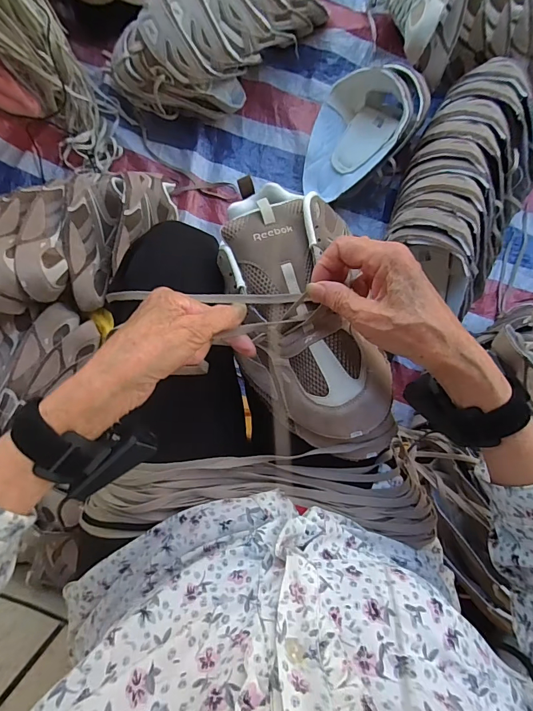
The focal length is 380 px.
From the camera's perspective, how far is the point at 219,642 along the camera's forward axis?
0.221 metres

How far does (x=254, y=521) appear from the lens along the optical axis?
0.320m

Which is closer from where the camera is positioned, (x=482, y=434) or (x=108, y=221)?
(x=482, y=434)

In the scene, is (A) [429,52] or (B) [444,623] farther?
(A) [429,52]

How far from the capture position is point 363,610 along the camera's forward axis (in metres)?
0.238

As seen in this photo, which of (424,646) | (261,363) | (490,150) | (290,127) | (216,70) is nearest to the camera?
(424,646)

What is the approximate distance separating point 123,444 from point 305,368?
0.165 meters

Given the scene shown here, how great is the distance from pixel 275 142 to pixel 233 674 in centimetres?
91.4

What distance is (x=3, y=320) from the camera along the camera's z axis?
0.708 meters

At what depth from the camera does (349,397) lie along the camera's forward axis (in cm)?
32.1

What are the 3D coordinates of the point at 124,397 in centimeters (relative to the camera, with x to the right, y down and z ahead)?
(-9.6, 2.9, 25.9)

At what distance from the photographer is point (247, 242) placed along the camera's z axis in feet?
1.140

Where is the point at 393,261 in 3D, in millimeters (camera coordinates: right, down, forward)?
(91, -67, 271)

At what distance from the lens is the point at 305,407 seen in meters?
0.345

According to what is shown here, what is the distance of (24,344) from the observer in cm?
69.0

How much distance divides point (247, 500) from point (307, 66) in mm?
955

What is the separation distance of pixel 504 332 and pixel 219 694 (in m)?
0.587

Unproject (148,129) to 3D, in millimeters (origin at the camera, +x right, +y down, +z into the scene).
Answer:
(-267, -511, 857)

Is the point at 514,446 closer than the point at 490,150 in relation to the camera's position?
Yes

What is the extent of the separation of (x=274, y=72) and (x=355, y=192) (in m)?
0.346

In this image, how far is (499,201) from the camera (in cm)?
70.6

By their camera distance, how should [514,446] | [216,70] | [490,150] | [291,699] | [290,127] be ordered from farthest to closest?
[290,127] > [216,70] > [490,150] > [514,446] > [291,699]

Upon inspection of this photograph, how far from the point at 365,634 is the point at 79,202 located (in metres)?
0.737
